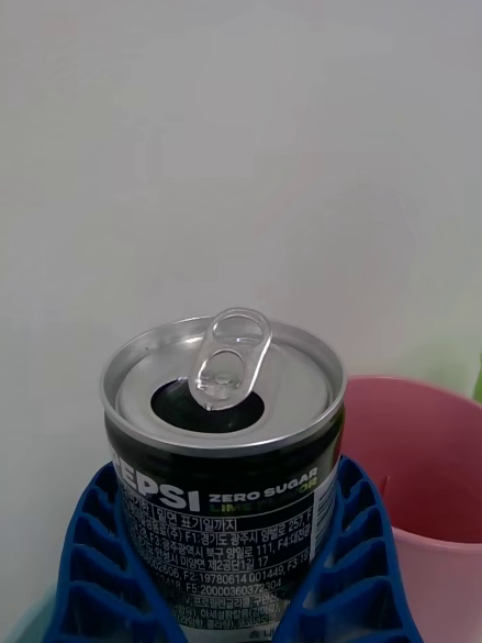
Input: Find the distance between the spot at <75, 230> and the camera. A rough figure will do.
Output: Seen from the camera, the spot at <75, 230> lies at a depth of 21 centimetres.
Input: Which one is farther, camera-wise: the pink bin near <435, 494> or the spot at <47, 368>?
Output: Of the pink bin near <435, 494> and the spot at <47, 368>, the one sitting further away is the pink bin near <435, 494>.
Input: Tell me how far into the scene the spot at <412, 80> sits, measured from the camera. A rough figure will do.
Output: From the viewpoint of this photo, the spot at <412, 80> is 28 centimetres away.
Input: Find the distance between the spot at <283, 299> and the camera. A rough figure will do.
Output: From the viewpoint of this photo, the spot at <283, 299> is 29 centimetres away.
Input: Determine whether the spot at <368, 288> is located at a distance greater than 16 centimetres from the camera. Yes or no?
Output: yes
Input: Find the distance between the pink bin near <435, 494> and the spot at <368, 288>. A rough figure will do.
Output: From the pink bin near <435, 494> to the spot at <368, 288> it is 18 centimetres.
